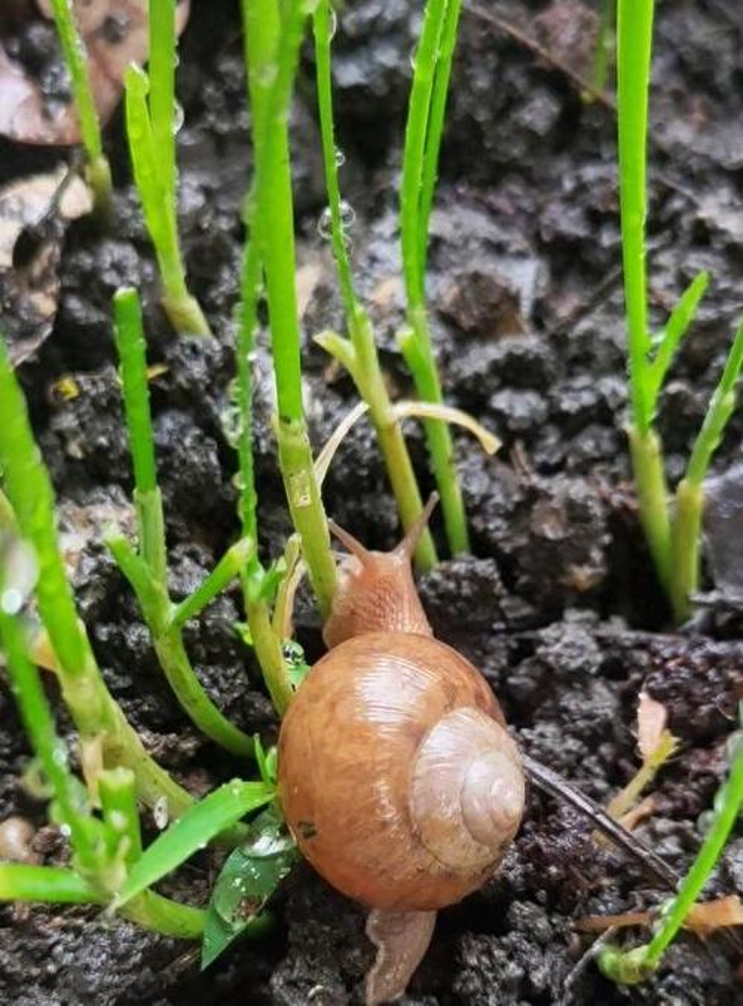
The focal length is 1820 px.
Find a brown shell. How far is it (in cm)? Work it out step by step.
Pixel: (373, 766)
Opposite edges: (367, 902), (385, 632)
Size in the image = √((385 − 367)² + (902 − 632)²) = 271 px
Real size ≈ 2.2 cm
Distance = focal length × real size ÷ size in the image = 1820 × 2.2 ÷ 271 = 14.8 cm
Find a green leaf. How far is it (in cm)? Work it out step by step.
Pixel: (193, 832)
Opposite edges: (113, 904), (263, 783)
Size in the image = √((263 − 113)² + (904 − 783)²) = 193 px
Real size ≈ 1.4 cm
Distance = focal length × real size ÷ size in the image = 1820 × 1.4 ÷ 193 = 13.2 cm
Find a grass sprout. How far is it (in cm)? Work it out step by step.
Pixel: (152, 544)
Opposite edges: (116, 294), (228, 749)
Size in the image = √((228 − 116)² + (749 − 294)²) = 469 px
Real size ≈ 3.6 cm
Distance = focal length × real size ÷ size in the image = 1820 × 3.6 ÷ 469 = 14.0 cm
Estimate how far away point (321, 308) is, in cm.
18.6
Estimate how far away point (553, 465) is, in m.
0.19
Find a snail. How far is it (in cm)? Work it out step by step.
Pixel: (398, 761)
Opposite edges: (376, 552), (403, 988)
Size in the image = √((403 − 376)² + (988 − 552)²) = 437 px
Real size ≈ 3.6 cm
Distance = focal length × real size ÷ size in the image = 1820 × 3.6 ÷ 437 = 15.0 cm
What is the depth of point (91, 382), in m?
0.17
